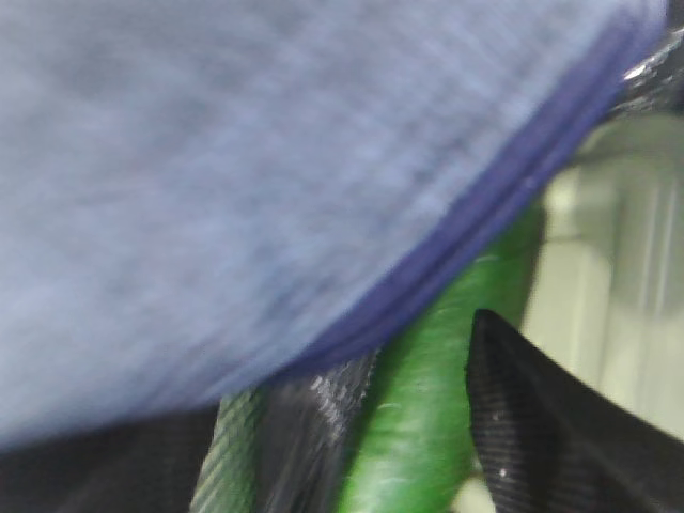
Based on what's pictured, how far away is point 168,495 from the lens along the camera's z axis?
8.9 centimetres

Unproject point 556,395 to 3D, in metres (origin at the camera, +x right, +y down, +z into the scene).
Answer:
(0.033, 0.025, 0.082)

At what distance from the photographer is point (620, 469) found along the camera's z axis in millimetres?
62

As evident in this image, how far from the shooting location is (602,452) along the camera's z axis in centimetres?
6.7

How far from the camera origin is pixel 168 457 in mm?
89

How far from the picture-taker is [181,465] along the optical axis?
95 mm

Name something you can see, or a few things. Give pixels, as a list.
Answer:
- cucumber [428,406]

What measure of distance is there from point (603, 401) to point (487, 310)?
1.49 inches

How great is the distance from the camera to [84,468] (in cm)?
6.4

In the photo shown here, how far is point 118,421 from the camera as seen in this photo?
7.6cm

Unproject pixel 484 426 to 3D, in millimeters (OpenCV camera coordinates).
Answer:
(28, 38, 105)

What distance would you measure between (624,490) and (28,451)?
0.073 metres

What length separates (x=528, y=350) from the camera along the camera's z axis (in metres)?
0.097

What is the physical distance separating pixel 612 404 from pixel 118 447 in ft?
0.232
